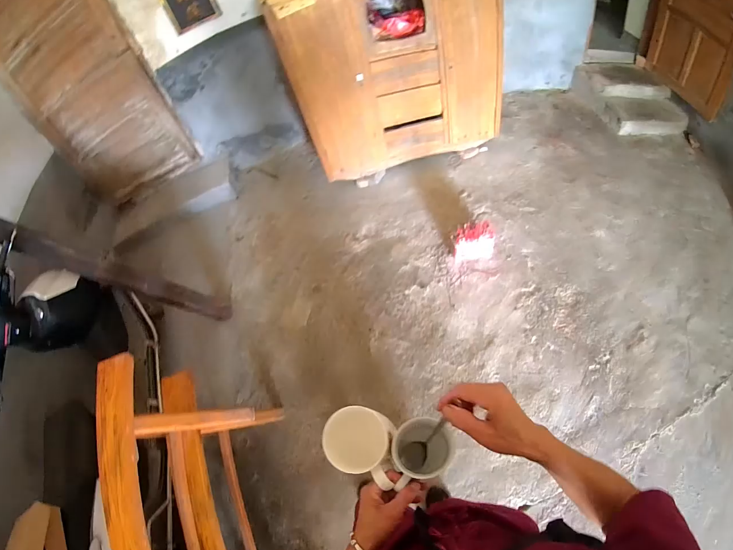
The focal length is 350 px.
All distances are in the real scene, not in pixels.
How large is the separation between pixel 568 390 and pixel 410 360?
2.266 feet

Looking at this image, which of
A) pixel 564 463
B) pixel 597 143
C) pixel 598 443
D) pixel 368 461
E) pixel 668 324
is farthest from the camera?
pixel 597 143

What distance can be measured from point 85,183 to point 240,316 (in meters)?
1.744

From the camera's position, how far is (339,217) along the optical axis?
1.933 meters

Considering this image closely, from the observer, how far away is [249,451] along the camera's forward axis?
53.42 inches

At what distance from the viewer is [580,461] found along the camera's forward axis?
0.961 feet

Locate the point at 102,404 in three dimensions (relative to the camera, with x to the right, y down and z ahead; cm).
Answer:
(-69.2, 30.7, 66.5)

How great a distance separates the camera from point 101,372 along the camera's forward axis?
71.2 centimetres

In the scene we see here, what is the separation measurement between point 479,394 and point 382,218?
1566 mm

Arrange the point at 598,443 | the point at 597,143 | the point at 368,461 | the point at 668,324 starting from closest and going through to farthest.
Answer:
1. the point at 368,461
2. the point at 598,443
3. the point at 668,324
4. the point at 597,143

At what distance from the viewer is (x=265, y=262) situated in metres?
1.872

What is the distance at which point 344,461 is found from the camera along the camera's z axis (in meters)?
0.398

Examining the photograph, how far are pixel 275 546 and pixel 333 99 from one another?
6.510ft

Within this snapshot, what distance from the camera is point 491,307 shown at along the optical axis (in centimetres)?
146.8

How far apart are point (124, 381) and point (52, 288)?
0.684 metres

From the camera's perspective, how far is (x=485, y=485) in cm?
108.6

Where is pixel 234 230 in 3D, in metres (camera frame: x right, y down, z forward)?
(-0.795, -0.287, 2.005)

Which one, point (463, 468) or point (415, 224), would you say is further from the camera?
point (415, 224)

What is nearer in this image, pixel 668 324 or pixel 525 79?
pixel 668 324

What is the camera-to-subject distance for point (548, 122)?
1981mm

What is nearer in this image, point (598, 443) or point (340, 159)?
point (598, 443)

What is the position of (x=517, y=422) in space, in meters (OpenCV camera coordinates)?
(0.154, 0.146, 0.306)

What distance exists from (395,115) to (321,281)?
2.988ft
